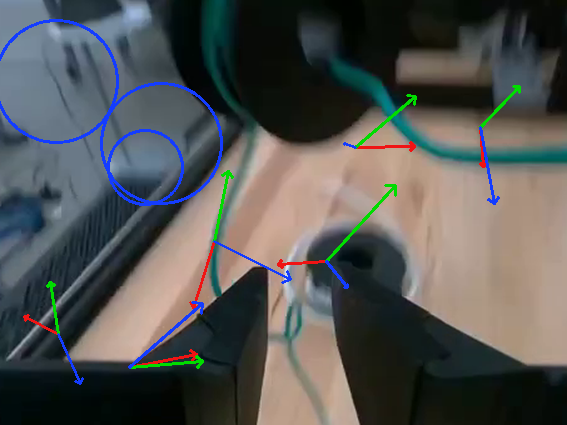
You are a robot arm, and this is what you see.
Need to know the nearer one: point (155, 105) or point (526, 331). Point (526, 331)
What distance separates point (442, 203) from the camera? 36.5 cm
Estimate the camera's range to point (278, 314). 28.9 cm
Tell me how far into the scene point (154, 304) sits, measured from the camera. 30.6 cm
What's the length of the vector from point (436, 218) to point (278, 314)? 16.2 cm
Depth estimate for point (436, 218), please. 35.0 cm
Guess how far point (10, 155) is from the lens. 212.1 cm
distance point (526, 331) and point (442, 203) 13.4 cm
